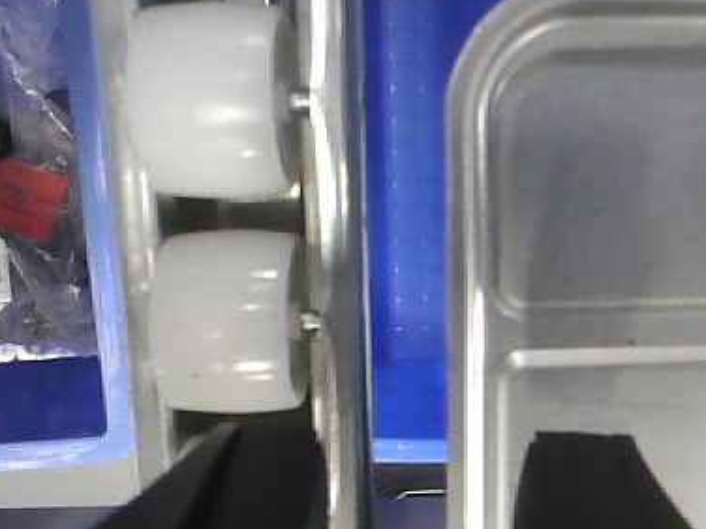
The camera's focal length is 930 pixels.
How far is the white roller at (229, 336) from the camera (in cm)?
15.5
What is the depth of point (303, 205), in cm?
16.1
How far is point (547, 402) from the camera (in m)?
0.143
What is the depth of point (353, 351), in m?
0.164
